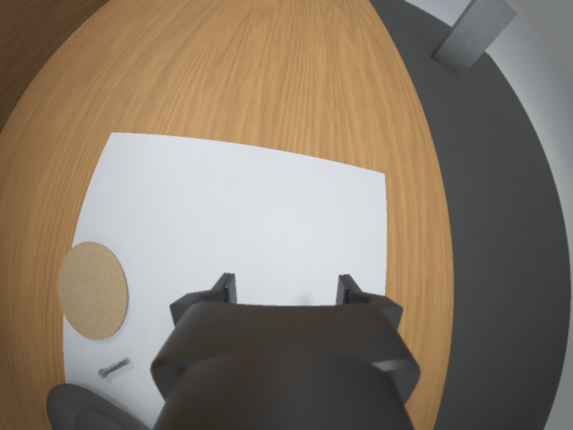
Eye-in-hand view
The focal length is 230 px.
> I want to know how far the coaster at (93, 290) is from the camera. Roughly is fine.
That's 152 mm.
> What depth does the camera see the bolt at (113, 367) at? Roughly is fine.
The bolt at (113, 367) sits about 132 mm away.
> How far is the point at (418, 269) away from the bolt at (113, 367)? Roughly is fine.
~322 mm
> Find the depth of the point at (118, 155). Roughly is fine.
Around 196 mm.
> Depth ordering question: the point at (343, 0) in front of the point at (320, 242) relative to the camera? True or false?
false
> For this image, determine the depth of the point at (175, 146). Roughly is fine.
It's about 209 mm away.
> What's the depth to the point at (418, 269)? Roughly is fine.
215 mm.
